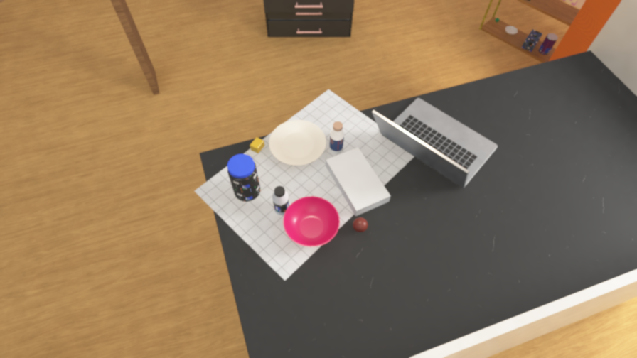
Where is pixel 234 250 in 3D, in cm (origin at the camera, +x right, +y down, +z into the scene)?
(-23.6, 20.2, 118.6)

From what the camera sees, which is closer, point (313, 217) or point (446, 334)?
point (446, 334)

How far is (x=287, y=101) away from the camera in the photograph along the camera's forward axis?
2.467 metres

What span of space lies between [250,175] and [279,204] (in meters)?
0.115

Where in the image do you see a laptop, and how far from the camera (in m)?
[439,138], 1.393 m

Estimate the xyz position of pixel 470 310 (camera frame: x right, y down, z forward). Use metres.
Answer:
(0.399, 0.345, 1.104)

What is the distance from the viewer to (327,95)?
1506 mm

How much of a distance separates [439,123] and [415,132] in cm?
9.5

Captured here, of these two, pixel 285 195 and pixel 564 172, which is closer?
pixel 285 195

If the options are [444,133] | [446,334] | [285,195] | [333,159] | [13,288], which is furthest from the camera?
[13,288]

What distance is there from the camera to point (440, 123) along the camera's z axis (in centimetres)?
142.8

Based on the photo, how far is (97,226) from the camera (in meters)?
2.023

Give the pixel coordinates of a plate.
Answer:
(297, 142)

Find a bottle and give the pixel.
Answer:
(280, 200)

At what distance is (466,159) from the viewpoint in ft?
4.419

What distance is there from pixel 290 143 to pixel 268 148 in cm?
7.4

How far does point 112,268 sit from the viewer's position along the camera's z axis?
1.910m

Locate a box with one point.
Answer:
(357, 181)

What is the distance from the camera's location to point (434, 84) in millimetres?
2554

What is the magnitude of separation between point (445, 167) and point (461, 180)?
6.2cm

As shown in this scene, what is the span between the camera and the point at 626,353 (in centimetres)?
174.0
